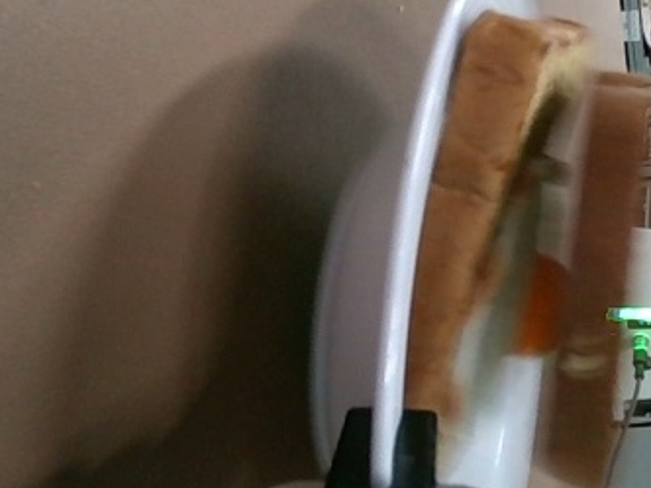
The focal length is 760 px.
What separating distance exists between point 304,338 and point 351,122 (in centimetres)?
7.5

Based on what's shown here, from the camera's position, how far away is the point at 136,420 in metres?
0.160

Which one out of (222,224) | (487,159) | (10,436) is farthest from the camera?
(222,224)

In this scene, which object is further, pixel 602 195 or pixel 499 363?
pixel 499 363

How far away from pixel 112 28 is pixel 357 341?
81mm

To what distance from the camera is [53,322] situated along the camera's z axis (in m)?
0.144

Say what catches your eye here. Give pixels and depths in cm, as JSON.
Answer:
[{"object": "top slice", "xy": [606, 265], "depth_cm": 17.2}]

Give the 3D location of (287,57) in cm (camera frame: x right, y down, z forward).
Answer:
(-1.0, -5.3, 21.5)

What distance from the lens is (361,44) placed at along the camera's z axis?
0.857ft

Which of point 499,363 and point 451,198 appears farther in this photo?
point 499,363

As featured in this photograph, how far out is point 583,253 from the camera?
0.568 ft

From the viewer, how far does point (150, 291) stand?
0.164 m

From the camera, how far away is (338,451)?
0.145 meters

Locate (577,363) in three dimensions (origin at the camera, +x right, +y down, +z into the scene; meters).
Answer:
(0.059, 0.028, 0.175)

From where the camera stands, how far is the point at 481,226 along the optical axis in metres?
0.158

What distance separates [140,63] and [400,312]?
78 millimetres

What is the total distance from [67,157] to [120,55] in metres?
0.026

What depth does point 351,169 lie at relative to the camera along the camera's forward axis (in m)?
0.248
